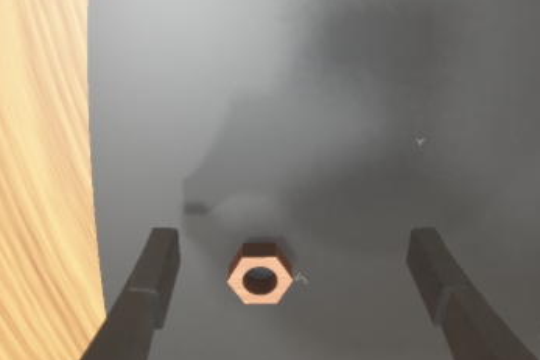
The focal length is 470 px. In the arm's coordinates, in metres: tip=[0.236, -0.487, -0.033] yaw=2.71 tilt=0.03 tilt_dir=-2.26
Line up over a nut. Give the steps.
Nut: at (260, 285)
Going straight down, the gripper lands at: (291, 212)
Offset right in the picture: about -0.010 m
Offset up in the picture: about -0.027 m
Picture right, in the arm's axes = (cos(yaw), sin(yaw)) = (cos(2.71), sin(2.71)) = (-0.908, 0.418)
Picture up, in the arm's axes = (-sin(yaw), cos(yaw)) = (-0.418, -0.908)
Move = offset right * picture right + offset up * picture up = -0.010 * (-0.908, 0.418) + (-0.027) * (-0.418, -0.908) = (0.020, 0.020) m
Target = tip + move = (0.236, -0.487) + (0.020, 0.020) = (0.256, -0.467) m
Distance to move = sqrt(0.020^2 + 0.020^2) = 0.028 m
Lined up before the move (within 0.02 m)? 0.028 >= 0.02, so no
